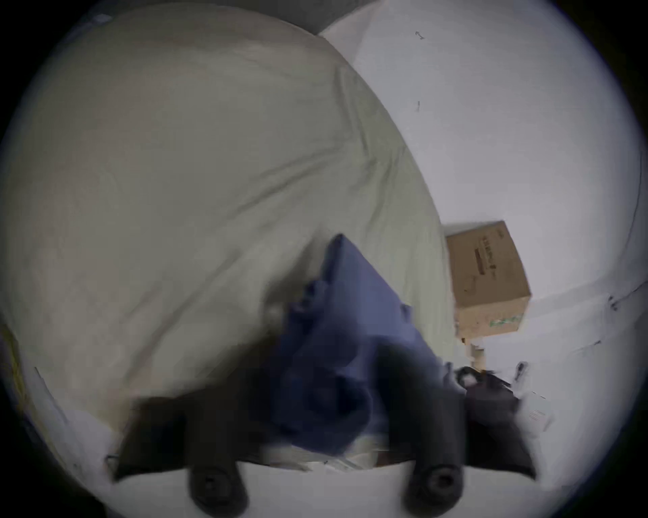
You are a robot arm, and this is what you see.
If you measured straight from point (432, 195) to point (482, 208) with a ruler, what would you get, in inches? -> 14.8 in
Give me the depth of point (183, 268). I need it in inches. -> 2.7 in
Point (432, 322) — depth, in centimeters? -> 39.3 cm
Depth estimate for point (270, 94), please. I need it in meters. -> 0.130 m
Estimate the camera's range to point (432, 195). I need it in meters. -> 1.032 m
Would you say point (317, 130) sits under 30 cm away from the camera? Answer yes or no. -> yes
